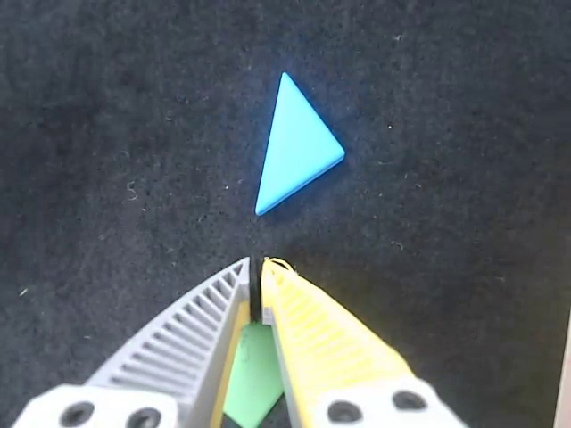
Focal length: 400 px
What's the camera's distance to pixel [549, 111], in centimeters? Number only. 12.9
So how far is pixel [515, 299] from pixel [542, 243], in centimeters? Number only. 1.9
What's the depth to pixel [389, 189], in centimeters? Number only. 13.2
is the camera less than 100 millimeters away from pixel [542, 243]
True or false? False
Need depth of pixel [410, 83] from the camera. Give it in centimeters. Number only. 13.3
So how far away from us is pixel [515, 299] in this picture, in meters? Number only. 0.126
